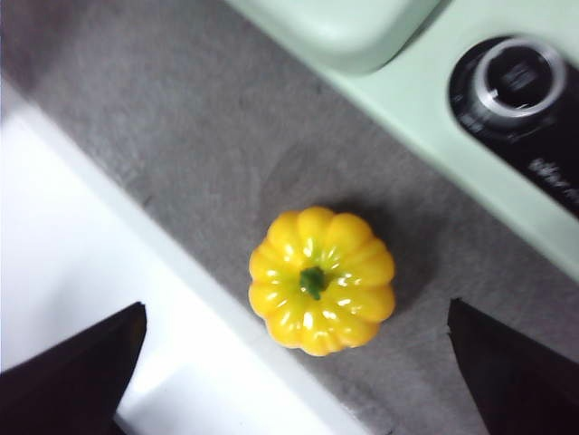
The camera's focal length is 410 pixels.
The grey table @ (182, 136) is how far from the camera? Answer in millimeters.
Maybe 284 mm.
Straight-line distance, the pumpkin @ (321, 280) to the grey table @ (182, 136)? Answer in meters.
The distance is about 0.149 m.
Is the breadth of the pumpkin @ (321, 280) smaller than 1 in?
Nope.
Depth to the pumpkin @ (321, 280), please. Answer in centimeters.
It's about 20.6 cm away.
